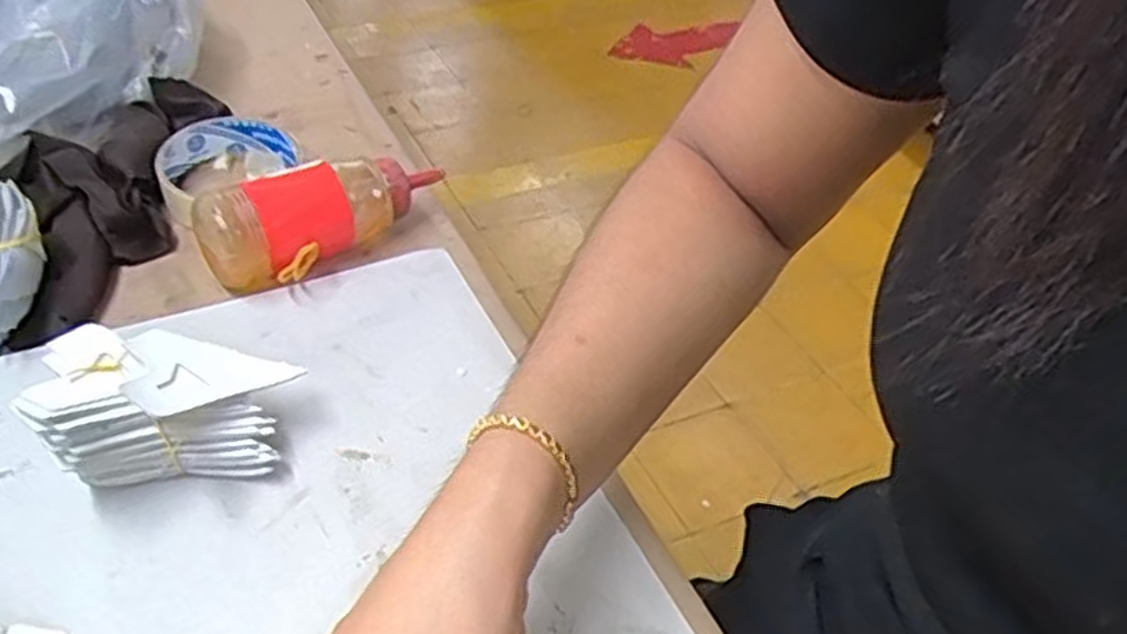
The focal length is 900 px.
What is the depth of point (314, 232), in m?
0.472
